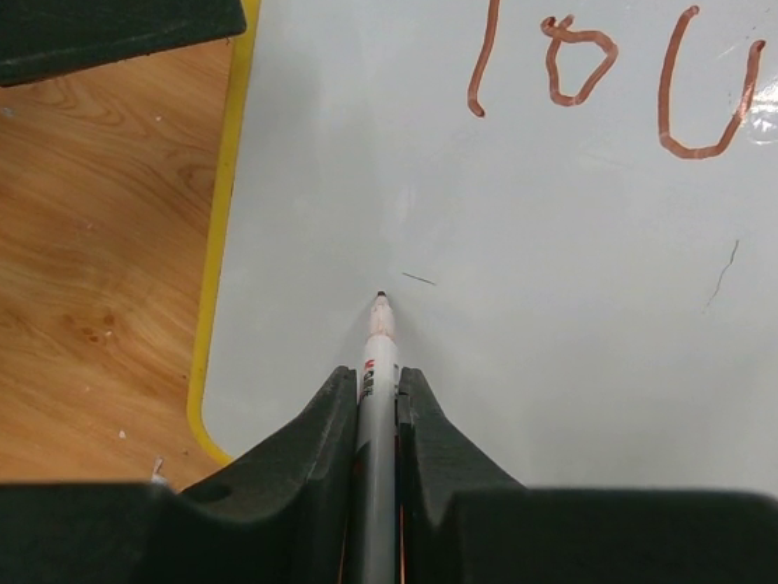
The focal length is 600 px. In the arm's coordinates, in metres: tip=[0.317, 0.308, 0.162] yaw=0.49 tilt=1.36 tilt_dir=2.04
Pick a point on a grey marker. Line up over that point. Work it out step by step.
Grey marker: pixel (379, 341)
Spot straight below the gripper: (381, 385)
Error right in the image ~ 0.000 m
Error up in the image ~ 0.016 m
Image right, in the arm's axes = (cos(yaw), sin(yaw)) = (cos(0.49), sin(0.49)) = (0.882, 0.471)
Image up, in the arm's axes = (-sin(yaw), cos(yaw)) = (-0.471, 0.882)
Move = error right * image right + error up * image up = 0.000 * (0.882, 0.471) + 0.016 * (-0.471, 0.882) = (-0.008, 0.014) m
Target = tip + move = (0.317, 0.308) + (-0.008, 0.014) = (0.309, 0.322) m
Length of the move = sqrt((-0.008)**2 + 0.014**2) = 0.016 m
Lined up before the move (within 0.02 m)? 0.016 < 0.02, so yes
